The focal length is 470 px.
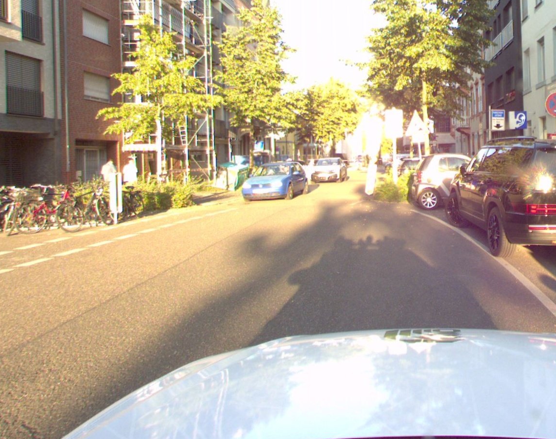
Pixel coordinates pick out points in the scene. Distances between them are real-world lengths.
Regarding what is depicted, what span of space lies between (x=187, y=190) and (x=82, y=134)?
28.1 feet

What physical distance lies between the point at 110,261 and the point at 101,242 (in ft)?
7.64

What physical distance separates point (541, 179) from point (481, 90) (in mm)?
28583

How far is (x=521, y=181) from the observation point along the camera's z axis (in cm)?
538

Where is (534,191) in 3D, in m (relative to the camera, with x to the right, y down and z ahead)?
(3.21, -0.29, 5.36)

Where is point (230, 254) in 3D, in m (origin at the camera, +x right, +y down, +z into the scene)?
(-0.63, 0.52, 8.06)

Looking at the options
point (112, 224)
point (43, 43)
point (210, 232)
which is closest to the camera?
point (210, 232)

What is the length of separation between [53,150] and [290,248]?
1670 centimetres

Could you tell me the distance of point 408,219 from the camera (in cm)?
1041

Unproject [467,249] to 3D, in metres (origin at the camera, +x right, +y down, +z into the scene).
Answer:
(2.92, 0.52, 6.97)

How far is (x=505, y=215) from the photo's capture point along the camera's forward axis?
232 inches

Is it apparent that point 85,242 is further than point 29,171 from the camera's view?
No

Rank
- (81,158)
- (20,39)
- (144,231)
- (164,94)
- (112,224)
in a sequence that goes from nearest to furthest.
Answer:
(144,231) < (112,224) < (164,94) < (20,39) < (81,158)

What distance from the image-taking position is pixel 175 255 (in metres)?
8.42

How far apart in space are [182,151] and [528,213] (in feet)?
81.4

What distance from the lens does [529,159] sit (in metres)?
5.44

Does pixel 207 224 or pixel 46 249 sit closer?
pixel 46 249

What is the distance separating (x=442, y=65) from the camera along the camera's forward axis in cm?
1502

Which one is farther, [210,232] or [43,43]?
[43,43]

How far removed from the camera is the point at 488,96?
27537mm

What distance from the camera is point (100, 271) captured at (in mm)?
7779

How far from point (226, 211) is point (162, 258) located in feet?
22.8

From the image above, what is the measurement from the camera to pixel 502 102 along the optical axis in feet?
82.3
